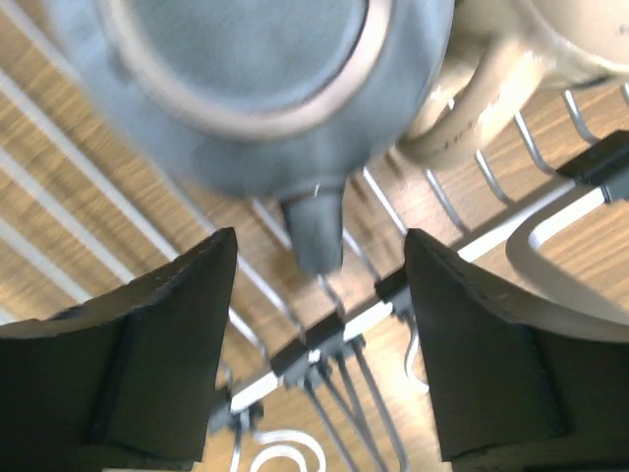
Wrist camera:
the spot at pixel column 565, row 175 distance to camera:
5.9 in
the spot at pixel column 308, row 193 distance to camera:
4.0 in
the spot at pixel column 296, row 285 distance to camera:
8.9 in
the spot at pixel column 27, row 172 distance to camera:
7.8 in
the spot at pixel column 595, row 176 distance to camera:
5.6 in
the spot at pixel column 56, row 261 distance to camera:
8.4 in
